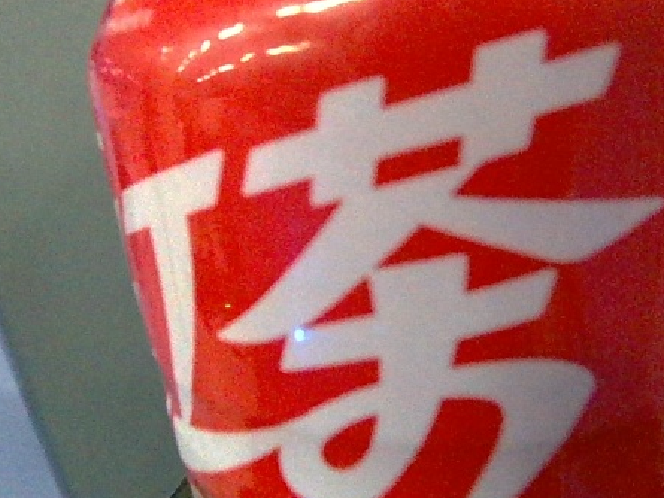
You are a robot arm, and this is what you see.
camera to point 575,49 distance pls
I need it in meters.

The camera sees point 575,49 at a depth of 0.059 metres.

does the can located at 443,246 sit further than 0.026 metres away from the lens
Yes or no?

Yes.

How far away does point 534,60 sit from the point where this was shot in meters?

The photo places point 534,60 at a depth of 0.059 metres.

Has point 387,96 got more than 0.083 metres of space between it and the camera? Yes or no?

No.

